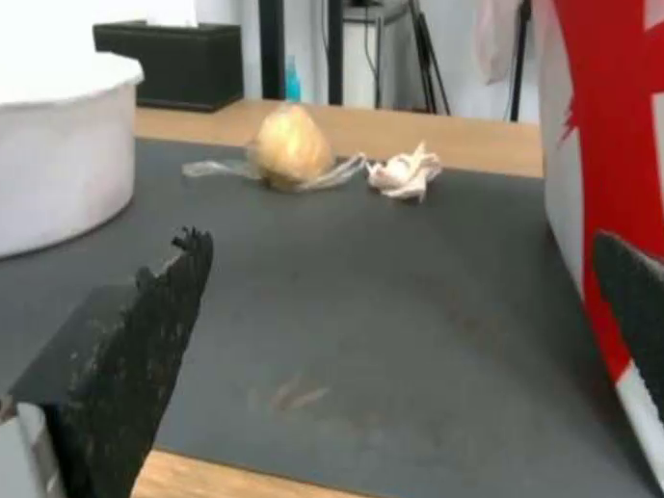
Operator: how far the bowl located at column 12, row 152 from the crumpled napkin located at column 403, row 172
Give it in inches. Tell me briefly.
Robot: Somewhere around 13.1 in.
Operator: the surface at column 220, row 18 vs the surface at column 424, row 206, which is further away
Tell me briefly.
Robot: Probably the surface at column 220, row 18.
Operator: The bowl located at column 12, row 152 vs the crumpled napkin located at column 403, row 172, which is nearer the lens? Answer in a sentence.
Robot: The bowl is the nearer one.
